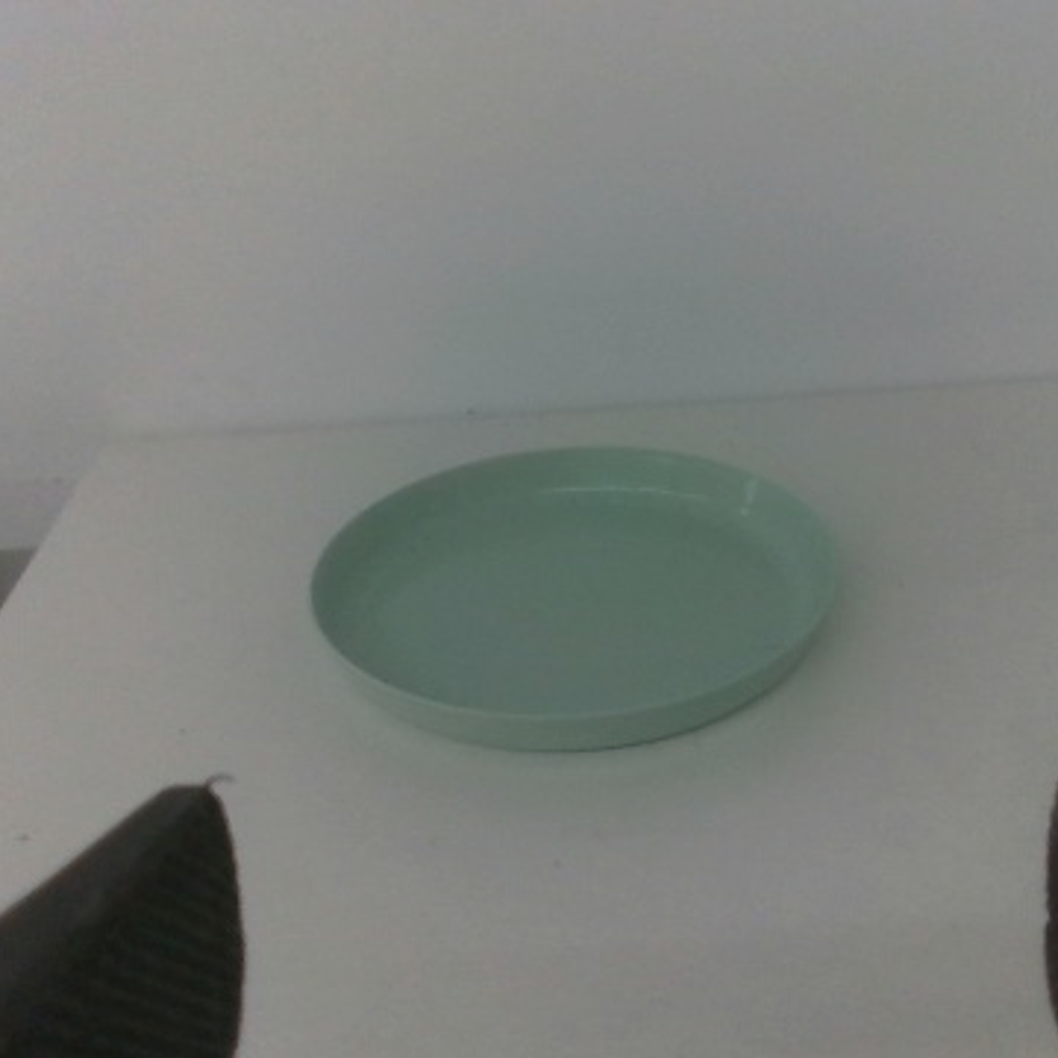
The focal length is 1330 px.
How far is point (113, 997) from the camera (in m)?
0.09
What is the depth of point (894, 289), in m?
0.62
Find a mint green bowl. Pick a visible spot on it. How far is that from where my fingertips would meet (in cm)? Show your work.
Where the fingertips would meet: pixel (641, 876), depth ≈ 11.9 cm
Mint green bowl: pixel (577, 592), depth ≈ 48.3 cm
Forward = object depth - fingertip depth = 48.3 - 11.9 = 36.4 cm
Right of the fingertips ≈ -1.1 cm
Down from the fingertips ≈ -0.8 cm
Distance = √(forward² + right² + down²) = √(36.4² + (-1.1)² + (-0.8)²) = 36.4 cm
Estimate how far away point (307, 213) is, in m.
0.58
